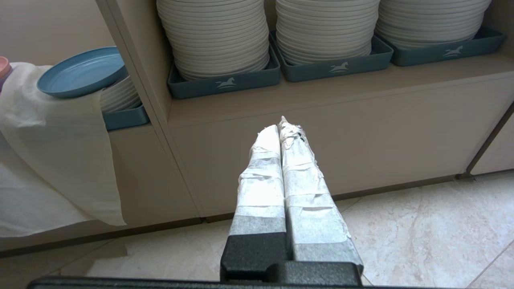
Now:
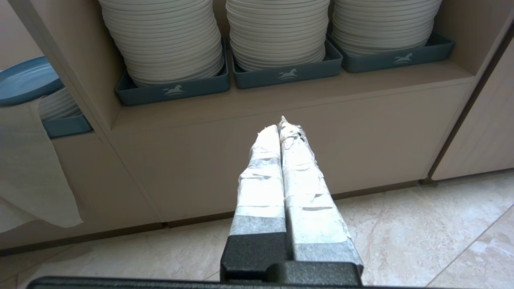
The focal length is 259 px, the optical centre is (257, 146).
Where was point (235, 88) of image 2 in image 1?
[285, 81]
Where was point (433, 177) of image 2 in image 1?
[472, 172]
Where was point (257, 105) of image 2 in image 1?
[310, 97]
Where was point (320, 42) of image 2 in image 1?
[370, 36]
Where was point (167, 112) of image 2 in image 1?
[220, 105]
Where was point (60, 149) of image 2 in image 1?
[116, 142]
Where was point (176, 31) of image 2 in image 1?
[234, 24]
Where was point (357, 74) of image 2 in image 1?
[406, 67]
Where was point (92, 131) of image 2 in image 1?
[149, 123]
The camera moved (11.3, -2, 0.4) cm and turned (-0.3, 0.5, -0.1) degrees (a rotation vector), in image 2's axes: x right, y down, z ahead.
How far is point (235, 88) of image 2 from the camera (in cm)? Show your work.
Match in image 1: (285, 81)
Lens distortion: small
Without the rotation = (285, 81) rotated by (0.3, -0.5, 0.1) degrees = (283, 80)
Parallax in x = 283 - 235 = 48 px
Pixels from centre = 283 - 257 = 26 px
Depth = (focal length * move right - pixels from centre * move ahead) / parallax = (259 * 11.3 - 26 * 0.4) / 48 = (2926.7 - 10.4) / 48 = 2916.3 / 48 = 60.8 cm
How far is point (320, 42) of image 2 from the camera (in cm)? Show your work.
Match in image 1: (370, 36)
Lens distortion: small
Without the rotation = (370, 36) rotated by (0.3, -0.5, 0.1) degrees = (368, 35)
Parallax in x = 368 - 320 = 48 px
Pixels from centre = 368 - 257 = 111 px
Depth = (focal length * move right - pixels from centre * move ahead) / parallax = (259 * 11.3 - 111 * 0.4) / 48 = (2926.7 - 44.4) / 48 = 2882.3 / 48 = 60.0 cm
